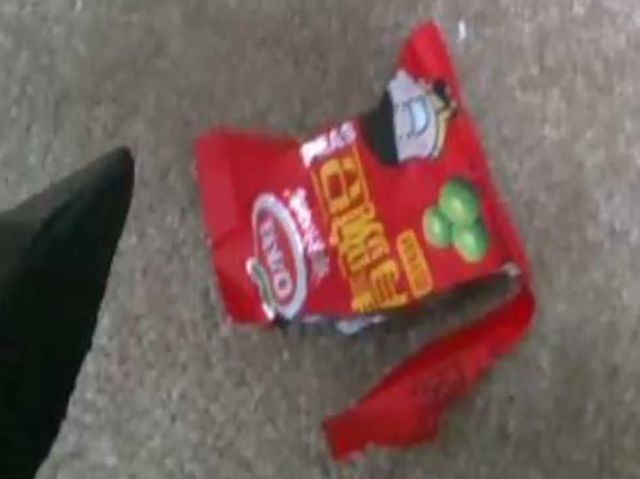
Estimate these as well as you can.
1. What depth does the camera see the spot at (x=181, y=140) at? Roughly is fine.
around 7 inches
2. What depth does the camera see the spot at (x=340, y=321) at? Roughly is fine.
around 6 inches
3. What depth does the camera see the spot at (x=602, y=186) at? Roughly is fine.
around 6 inches
4. What depth does the camera see the spot at (x=595, y=199) at? Roughly is fine.
around 6 inches
